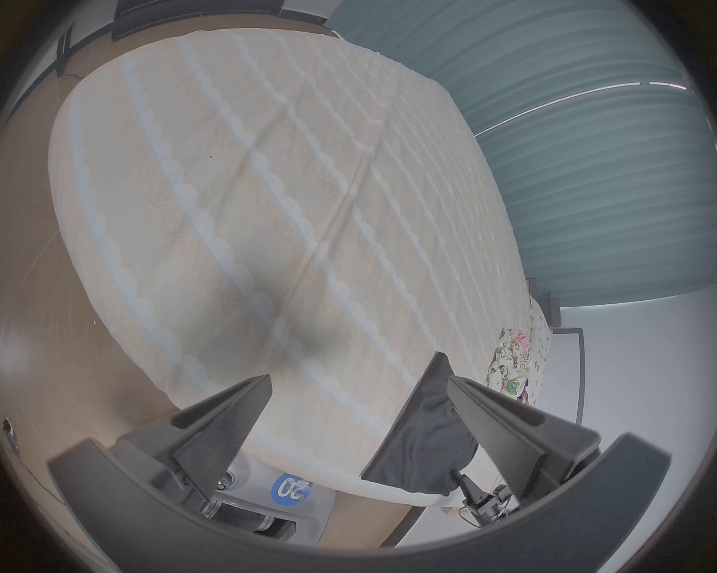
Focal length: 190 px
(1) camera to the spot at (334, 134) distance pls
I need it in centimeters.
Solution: The depth is 21.4 cm.
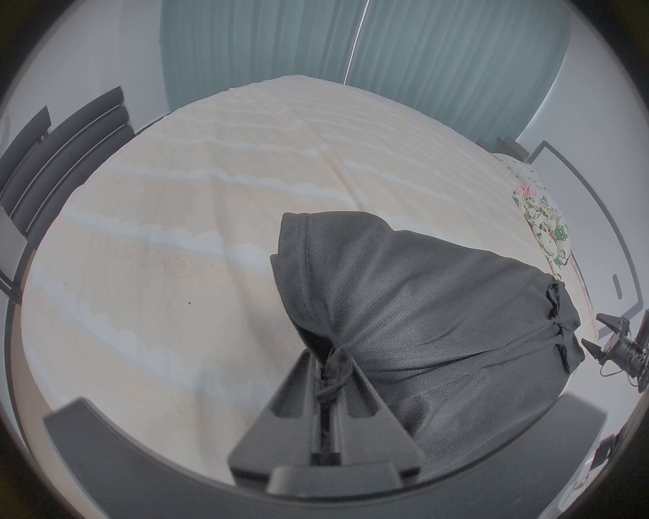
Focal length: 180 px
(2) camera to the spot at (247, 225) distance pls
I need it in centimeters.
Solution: The depth is 11.8 cm.
